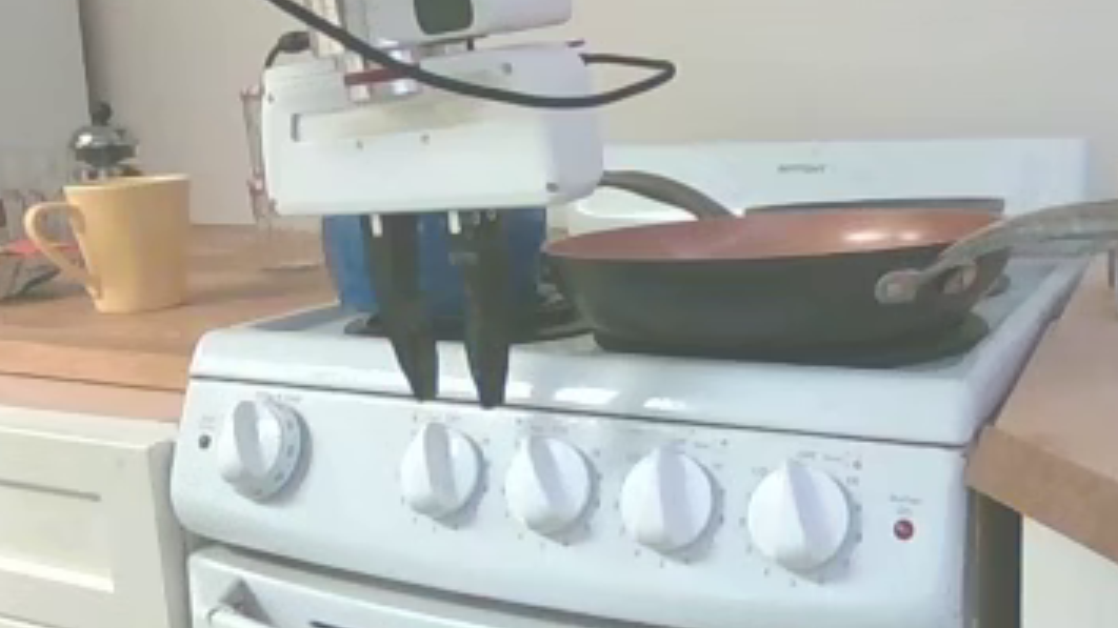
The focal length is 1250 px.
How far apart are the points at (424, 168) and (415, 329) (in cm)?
9.2
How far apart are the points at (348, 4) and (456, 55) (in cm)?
5.7
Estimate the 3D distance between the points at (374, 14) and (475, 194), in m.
0.094
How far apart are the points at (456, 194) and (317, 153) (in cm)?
9.3
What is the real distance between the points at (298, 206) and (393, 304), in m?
0.075
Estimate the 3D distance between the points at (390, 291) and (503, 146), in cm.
11.7
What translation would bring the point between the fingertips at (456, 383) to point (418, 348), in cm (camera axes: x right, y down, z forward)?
-2.0, -1.7, 0.5
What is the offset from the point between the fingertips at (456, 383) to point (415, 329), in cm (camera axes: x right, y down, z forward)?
-2.1, -2.7, 0.3
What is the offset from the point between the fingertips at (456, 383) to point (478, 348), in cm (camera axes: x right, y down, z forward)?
1.4, -2.0, -2.8
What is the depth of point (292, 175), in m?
0.652
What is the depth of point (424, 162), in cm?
59.6
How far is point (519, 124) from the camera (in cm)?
55.8
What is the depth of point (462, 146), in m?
0.581
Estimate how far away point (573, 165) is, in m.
0.555
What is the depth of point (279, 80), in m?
0.644
